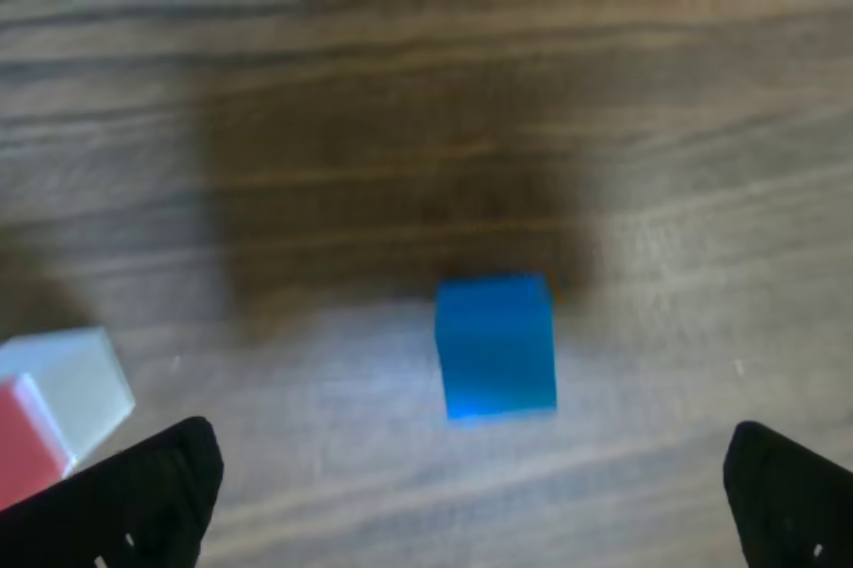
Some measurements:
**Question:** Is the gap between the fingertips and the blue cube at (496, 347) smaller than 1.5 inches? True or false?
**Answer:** true

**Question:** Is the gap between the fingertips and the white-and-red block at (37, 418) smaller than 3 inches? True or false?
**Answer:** false

